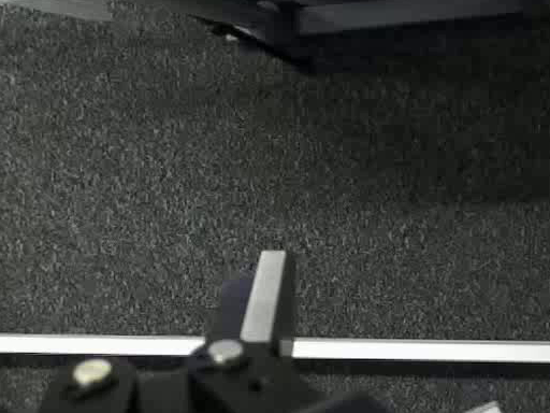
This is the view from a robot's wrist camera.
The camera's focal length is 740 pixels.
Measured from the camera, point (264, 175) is 132 cm away.
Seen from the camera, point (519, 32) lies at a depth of 120 cm.
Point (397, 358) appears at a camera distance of 119 cm.
